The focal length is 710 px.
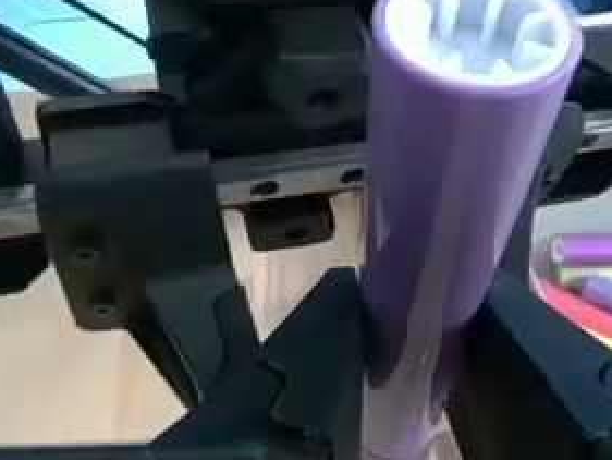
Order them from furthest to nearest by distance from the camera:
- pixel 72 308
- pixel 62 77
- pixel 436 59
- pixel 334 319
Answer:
pixel 62 77
pixel 72 308
pixel 334 319
pixel 436 59

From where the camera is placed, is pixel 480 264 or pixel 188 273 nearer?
pixel 480 264

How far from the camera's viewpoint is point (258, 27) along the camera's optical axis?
13.6 cm

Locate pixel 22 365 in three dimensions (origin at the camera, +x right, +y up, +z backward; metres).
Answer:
(-0.174, -0.082, -0.454)

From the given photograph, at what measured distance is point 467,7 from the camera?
0.201ft

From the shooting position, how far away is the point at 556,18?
0.060 meters

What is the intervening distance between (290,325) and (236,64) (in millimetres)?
74

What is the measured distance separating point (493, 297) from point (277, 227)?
0.299ft

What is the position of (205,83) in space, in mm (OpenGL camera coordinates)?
(-20, 30, -143)

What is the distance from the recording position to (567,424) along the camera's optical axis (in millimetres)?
63

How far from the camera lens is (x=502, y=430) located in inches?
3.20

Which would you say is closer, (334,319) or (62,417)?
(334,319)

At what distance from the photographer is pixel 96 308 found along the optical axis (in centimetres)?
15.1

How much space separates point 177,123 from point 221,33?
20 millimetres

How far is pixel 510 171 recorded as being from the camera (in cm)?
6.5

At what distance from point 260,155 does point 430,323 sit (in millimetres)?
77

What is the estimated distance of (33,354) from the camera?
1.509 feet

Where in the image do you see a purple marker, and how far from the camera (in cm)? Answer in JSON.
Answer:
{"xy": [458, 151], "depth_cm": 6.2}
